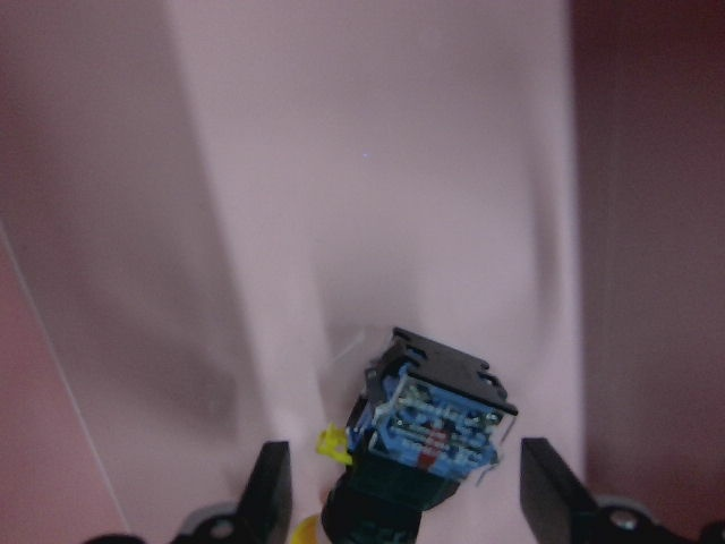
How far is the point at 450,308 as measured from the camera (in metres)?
0.157

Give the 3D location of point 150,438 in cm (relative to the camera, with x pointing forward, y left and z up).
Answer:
(16.7, 6.8, -5.3)

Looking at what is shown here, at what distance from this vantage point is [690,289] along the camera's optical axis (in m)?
0.157

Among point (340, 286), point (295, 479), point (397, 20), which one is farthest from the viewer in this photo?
point (295, 479)

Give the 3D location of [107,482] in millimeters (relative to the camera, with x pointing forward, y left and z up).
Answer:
(172, 85, -69)

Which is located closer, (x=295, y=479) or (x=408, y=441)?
(x=408, y=441)

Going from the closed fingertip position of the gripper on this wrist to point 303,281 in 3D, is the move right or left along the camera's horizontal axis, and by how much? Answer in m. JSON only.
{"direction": "left", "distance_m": 0.030}

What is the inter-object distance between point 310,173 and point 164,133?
0.039 metres

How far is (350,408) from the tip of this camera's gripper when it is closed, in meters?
0.023

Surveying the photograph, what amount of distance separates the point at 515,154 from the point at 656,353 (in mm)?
79

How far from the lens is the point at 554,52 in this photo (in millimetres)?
134

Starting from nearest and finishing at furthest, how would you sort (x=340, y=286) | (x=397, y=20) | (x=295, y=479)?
(x=397, y=20)
(x=340, y=286)
(x=295, y=479)

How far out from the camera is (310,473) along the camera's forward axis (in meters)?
0.173

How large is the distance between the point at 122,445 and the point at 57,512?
0.037m

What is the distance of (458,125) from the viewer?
0.457 feet

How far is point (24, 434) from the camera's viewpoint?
0.166m

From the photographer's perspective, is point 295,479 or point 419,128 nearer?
point 419,128

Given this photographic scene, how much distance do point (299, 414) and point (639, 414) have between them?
4.34 inches

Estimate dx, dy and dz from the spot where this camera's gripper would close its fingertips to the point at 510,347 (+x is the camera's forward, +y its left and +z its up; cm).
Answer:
(0.1, -3.3, 3.5)

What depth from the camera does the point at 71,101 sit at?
0.134 meters

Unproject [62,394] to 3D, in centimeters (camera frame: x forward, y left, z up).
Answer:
(16.0, 9.2, -3.7)

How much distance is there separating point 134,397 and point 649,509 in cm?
17.8

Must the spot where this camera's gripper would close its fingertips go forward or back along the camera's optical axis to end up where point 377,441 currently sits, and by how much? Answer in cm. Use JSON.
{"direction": "back", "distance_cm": 2.3}

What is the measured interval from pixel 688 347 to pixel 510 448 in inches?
2.52

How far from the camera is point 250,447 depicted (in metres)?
0.169

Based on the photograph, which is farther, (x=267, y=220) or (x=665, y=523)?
(x=665, y=523)

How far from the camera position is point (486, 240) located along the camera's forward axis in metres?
0.150
